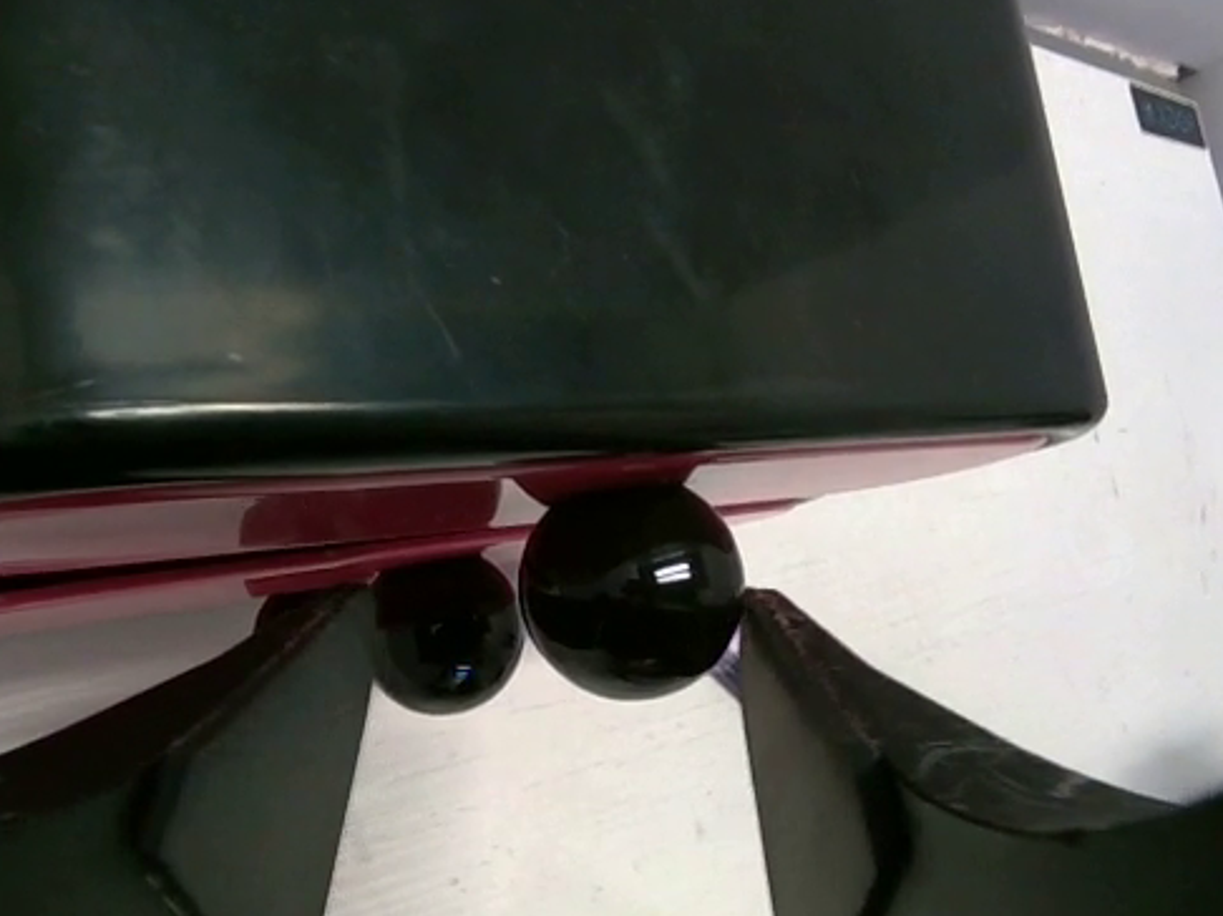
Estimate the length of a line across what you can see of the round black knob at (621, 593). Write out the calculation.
Real span ≈ 3.2 cm
Edge pixels: (522, 607), (744, 576)
Span in the image = √((744 - 522)² + (607 - 576)²) = 224 px
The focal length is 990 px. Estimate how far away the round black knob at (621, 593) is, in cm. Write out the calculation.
Depth = focal length × real span / span in the image = 990 × 3.2 / 224 = 14.1 cm
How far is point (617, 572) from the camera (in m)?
0.132
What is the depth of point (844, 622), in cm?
38.8
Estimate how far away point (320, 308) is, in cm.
8.2
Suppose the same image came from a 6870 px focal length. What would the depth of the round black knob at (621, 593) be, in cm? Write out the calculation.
Depth = focal length × real span / span in the image = 6870 × 3.2 / 224 = 98.1 cm
